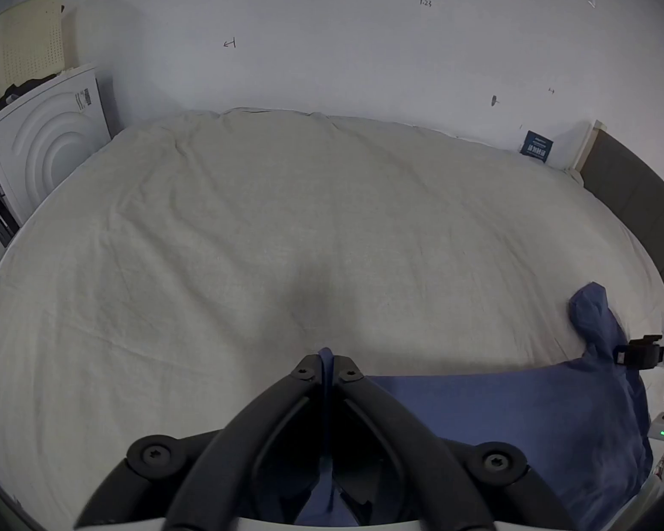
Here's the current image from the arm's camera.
Taking depth into account, the surface at [489, 71] and the surface at [366, 210] are 814mm apart.
Depth comparison of the surface at [233, 406] and the surface at [487, 367]: the farther is the surface at [487, 367].
Behind the surface at [366, 210], at a greater camera distance, sits the surface at [273, 64], by 261mm.
The surface at [201, 399] is at a depth of 175mm.
